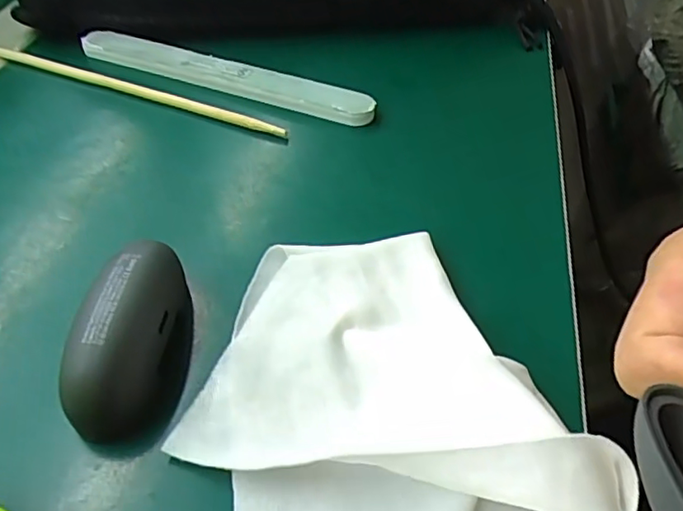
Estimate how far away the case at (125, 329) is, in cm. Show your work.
Opposite edges: (150, 240), (109, 444)
Actual span ≈ 6.7 cm
Span in the image = √((150 - 109)² + (444 - 240)²) = 208 px
Focal length ≈ 590 px
Depth = focal length · actual span / span in the image = 590 · 6.7 / 208 = 19.0 cm
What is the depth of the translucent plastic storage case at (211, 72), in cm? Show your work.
Opposite edges: (81, 41), (375, 115)
Actual span ≈ 16.2 cm
Span in the image = √((375 - 81)² + (115 - 41)²) = 303 px
Depth = focal length · actual span / span in the image = 590 · 16.2 / 303 = 31.5 cm
